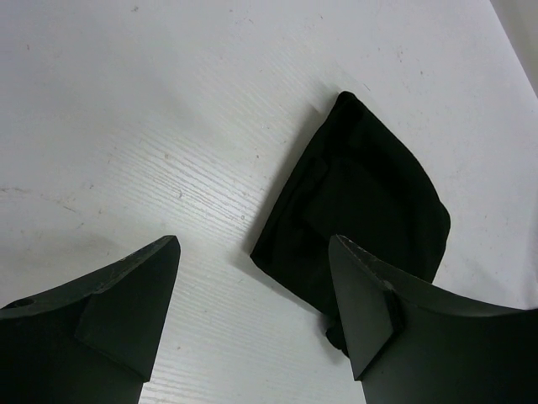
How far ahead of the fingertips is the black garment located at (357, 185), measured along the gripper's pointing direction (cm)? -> 10.2 cm.
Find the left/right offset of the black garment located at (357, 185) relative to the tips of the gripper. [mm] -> Right by 83 mm.
